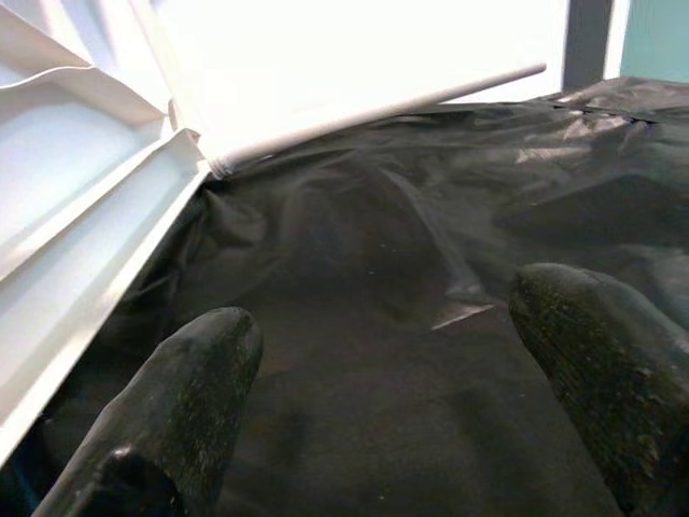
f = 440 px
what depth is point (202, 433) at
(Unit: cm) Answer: It's about 6.9 centimetres away.
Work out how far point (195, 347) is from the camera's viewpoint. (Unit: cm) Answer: It's 7.7 centimetres away.
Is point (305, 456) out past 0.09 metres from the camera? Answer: yes
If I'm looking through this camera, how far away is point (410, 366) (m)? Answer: 0.216 metres, roughly.
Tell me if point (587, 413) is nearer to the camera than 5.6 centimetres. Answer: no
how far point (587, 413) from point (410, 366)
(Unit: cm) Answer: Best guess: 14.6 centimetres.
